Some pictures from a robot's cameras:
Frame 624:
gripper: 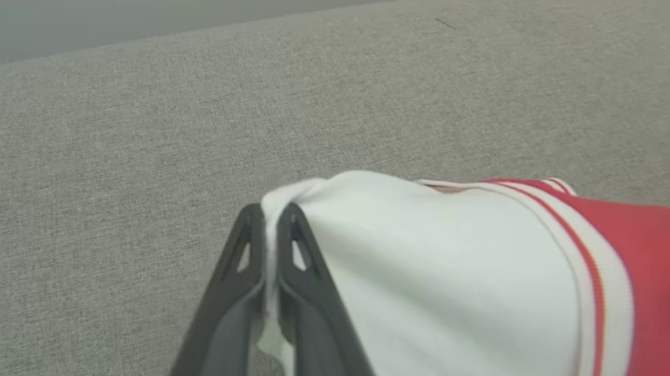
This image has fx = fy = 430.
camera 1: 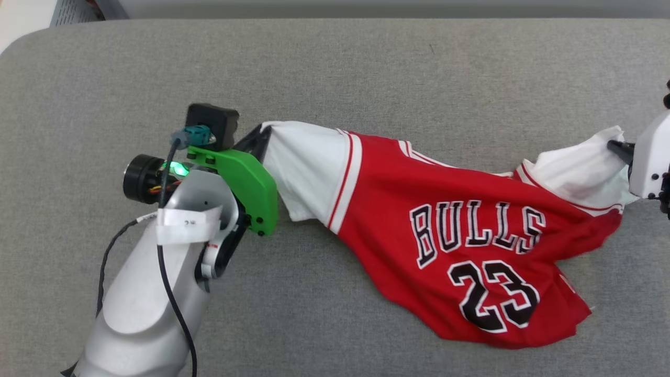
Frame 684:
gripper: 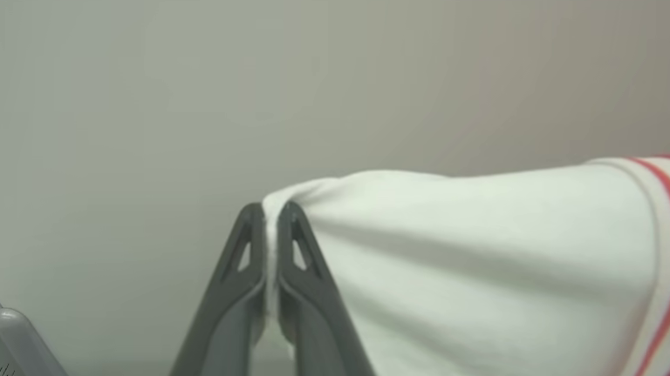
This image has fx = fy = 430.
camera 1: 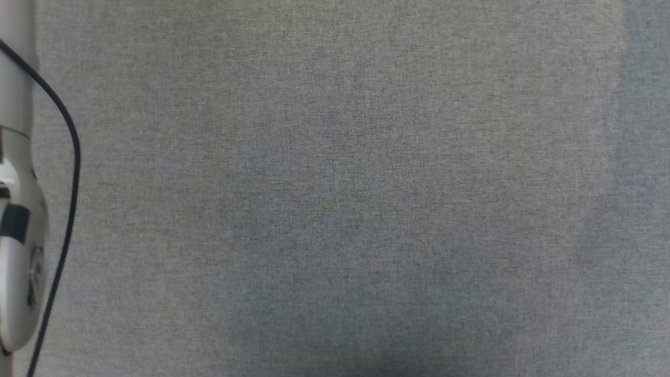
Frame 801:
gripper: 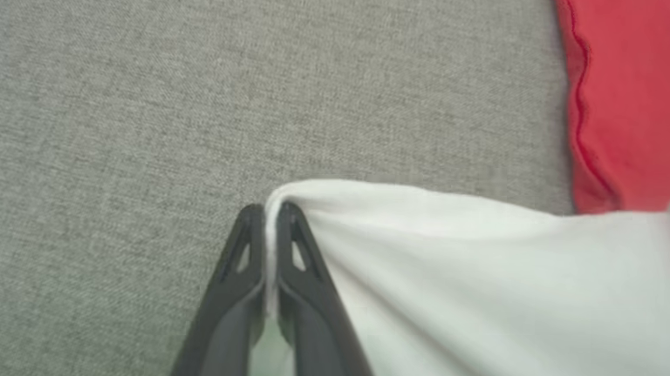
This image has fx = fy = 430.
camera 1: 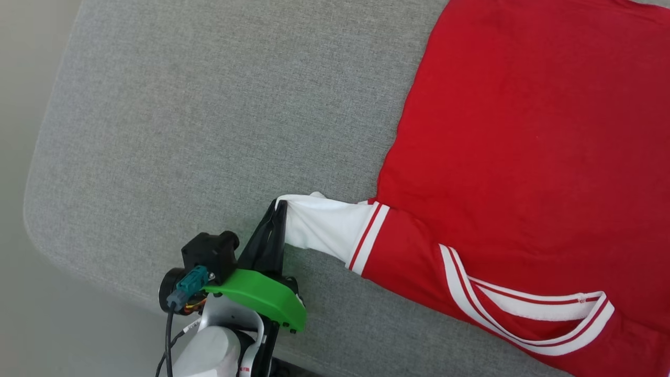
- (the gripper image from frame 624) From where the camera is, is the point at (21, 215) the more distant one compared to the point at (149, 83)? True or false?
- false
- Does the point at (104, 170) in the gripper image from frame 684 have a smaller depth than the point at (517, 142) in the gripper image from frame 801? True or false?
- false
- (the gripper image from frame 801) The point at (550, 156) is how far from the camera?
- approximately 15.3 cm
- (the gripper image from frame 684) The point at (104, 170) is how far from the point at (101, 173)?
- approximately 0.5 cm
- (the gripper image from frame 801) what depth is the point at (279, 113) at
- approximately 13.5 cm
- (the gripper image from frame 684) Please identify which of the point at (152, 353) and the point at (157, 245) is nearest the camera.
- the point at (157, 245)
